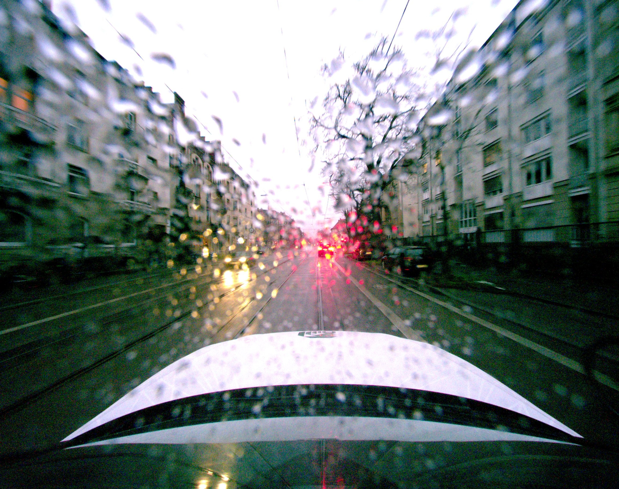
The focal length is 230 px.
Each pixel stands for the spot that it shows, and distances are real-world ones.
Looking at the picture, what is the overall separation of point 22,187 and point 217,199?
1091 inches

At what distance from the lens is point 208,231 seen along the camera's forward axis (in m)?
36.4

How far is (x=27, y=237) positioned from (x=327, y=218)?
179 ft

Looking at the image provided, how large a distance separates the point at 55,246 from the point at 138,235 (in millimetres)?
6793

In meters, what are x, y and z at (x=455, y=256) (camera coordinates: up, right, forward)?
(-0.90, 9.33, 15.29)

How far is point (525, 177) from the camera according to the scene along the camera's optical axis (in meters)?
20.5

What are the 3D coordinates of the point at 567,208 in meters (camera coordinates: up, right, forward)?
(2.02, 15.05, 13.74)

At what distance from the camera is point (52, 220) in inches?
577

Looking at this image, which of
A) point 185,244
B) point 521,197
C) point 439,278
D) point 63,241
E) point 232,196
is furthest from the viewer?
point 232,196

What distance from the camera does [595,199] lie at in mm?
12399

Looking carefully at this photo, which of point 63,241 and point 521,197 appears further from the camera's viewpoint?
point 521,197

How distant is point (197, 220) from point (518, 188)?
36.0m

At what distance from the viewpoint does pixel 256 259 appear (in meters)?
19.9

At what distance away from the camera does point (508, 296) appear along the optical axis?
6.61 metres

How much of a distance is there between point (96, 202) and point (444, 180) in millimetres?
23768

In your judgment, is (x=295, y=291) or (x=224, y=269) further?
(x=224, y=269)

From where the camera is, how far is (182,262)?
1890cm

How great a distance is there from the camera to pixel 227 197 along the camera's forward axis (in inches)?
1759

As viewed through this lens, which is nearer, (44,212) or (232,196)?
(44,212)

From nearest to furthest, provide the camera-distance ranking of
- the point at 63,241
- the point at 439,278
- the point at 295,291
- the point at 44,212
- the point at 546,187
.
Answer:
the point at 295,291 < the point at 439,278 < the point at 63,241 < the point at 44,212 < the point at 546,187

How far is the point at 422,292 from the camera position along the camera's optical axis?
7648 millimetres

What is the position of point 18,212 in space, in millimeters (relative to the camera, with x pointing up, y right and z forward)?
(1700, -16792, 13172)

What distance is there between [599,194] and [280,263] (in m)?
20.2
